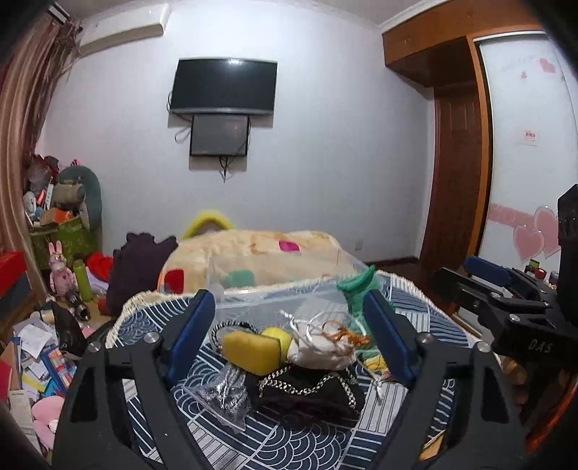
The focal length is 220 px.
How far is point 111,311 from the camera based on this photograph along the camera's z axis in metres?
0.537

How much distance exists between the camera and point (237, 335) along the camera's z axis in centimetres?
20.3

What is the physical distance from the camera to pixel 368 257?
211.0cm

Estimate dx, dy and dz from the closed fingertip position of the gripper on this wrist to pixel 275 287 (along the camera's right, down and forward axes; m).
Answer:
(-0.027, 0.072, 0.301)

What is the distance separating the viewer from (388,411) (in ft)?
0.528

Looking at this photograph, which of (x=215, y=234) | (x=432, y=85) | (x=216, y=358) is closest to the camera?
(x=216, y=358)

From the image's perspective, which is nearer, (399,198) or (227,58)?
(227,58)

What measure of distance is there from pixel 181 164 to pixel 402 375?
5.326ft

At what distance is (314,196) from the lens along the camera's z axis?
5.713ft

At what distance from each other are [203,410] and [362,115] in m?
2.052

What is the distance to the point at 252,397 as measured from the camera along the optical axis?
0.170 meters

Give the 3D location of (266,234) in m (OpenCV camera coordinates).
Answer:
(-0.096, 0.004, 0.942)

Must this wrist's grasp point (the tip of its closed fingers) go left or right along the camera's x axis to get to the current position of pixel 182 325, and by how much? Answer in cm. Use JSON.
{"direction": "left", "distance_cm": 4.5}

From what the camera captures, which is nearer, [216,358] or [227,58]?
[216,358]

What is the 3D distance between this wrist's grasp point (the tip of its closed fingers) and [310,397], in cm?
10.5

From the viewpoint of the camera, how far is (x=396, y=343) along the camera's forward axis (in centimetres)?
7.8

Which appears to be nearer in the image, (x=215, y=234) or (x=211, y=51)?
(x=215, y=234)

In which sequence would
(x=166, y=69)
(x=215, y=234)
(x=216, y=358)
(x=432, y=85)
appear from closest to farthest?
(x=216, y=358) → (x=215, y=234) → (x=166, y=69) → (x=432, y=85)

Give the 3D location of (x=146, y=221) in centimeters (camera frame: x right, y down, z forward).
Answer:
(-105.2, -9.5, 139.5)

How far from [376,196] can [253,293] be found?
1.812 metres

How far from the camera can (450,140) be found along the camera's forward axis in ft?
5.529

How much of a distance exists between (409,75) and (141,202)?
2726mm

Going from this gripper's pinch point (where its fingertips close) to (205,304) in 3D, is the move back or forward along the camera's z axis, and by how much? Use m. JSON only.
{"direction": "back", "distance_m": 0.030}

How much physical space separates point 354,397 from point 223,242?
0.739m

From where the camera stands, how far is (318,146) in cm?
163.1

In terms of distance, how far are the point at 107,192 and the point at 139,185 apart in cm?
29.5

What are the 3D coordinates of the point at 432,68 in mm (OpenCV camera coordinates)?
(1343, -1550, 1303)
